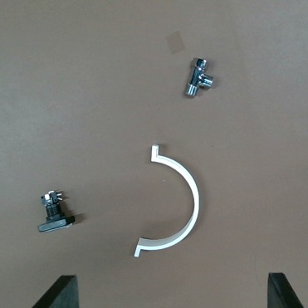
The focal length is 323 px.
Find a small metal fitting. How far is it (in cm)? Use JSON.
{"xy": [198, 77], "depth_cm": 50.6}
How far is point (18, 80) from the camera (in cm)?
52.1
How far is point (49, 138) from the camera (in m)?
0.536
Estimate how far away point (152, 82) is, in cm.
51.9
